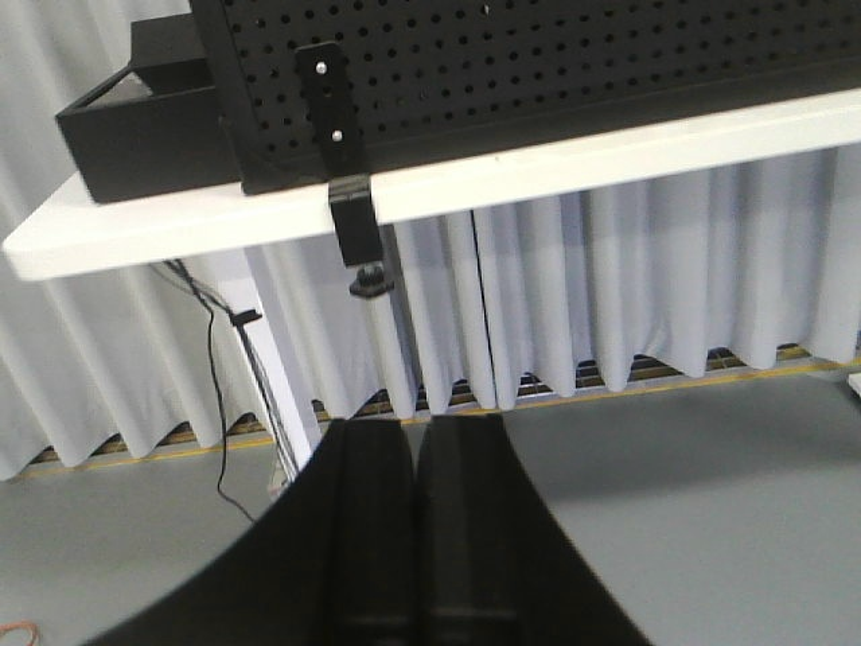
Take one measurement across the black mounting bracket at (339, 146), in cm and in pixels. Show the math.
Physical span ≈ 18.6 cm
Edges: (317, 45), (373, 297)
Span in the image = √((373 - 317)² + (297 - 45)²) = 258 px
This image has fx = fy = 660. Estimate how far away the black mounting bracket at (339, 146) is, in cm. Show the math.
Depth = focal length · physical span / span in the image = 660 · 18.6 / 258 = 47.6 cm
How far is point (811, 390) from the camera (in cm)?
138.8
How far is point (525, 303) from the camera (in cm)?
138.7
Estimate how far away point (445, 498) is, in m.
0.091
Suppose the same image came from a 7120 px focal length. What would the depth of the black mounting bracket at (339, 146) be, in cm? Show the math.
Depth = focal length · physical span / span in the image = 7120 · 18.6 / 258 = 513.3 cm
